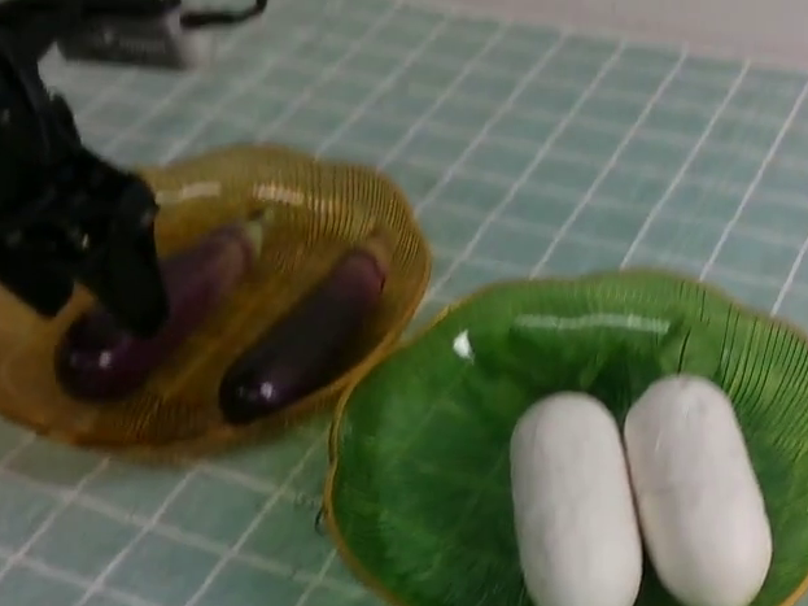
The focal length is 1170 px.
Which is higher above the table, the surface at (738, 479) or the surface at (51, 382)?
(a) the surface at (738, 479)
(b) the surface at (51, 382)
(a) the surface at (738, 479)

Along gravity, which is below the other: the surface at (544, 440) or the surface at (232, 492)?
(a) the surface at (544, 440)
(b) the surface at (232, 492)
(b) the surface at (232, 492)

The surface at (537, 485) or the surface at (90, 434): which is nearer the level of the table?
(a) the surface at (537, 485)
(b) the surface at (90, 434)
(b) the surface at (90, 434)

